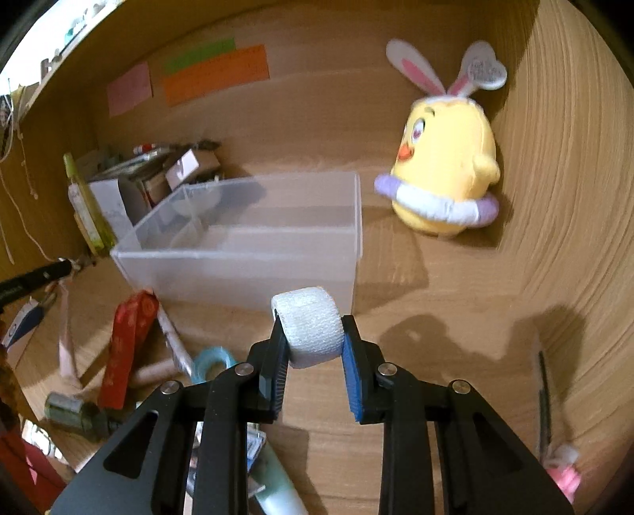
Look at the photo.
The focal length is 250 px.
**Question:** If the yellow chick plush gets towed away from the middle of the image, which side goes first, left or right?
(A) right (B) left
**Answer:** (A) right

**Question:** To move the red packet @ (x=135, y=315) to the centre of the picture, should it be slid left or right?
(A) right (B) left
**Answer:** (A) right

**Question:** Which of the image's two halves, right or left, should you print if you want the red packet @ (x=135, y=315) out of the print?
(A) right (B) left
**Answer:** (A) right

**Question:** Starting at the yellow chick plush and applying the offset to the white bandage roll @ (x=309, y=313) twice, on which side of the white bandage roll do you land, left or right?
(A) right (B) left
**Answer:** (B) left

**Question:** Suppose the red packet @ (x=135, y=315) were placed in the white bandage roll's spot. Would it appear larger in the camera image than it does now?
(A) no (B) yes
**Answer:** (B) yes

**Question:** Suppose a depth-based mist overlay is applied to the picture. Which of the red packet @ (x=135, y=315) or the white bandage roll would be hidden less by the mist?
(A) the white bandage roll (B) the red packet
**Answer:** (A) the white bandage roll

